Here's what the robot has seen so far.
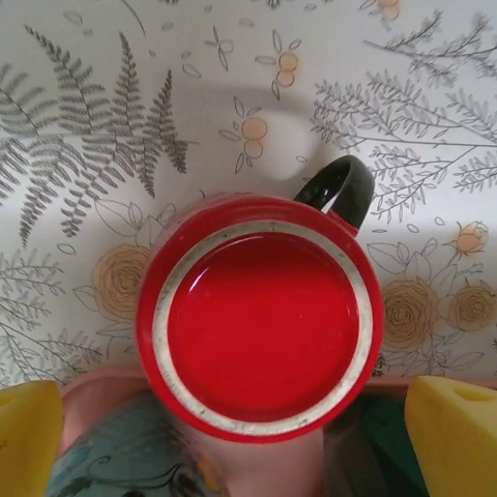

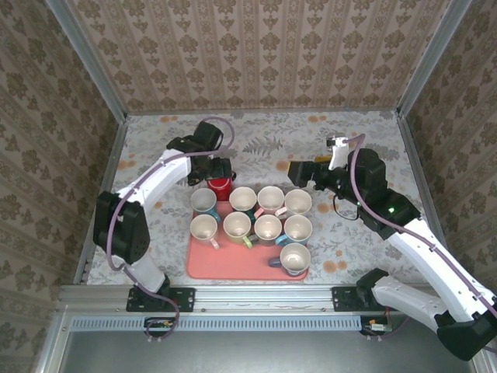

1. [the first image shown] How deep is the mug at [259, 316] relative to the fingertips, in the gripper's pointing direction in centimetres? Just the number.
3.5
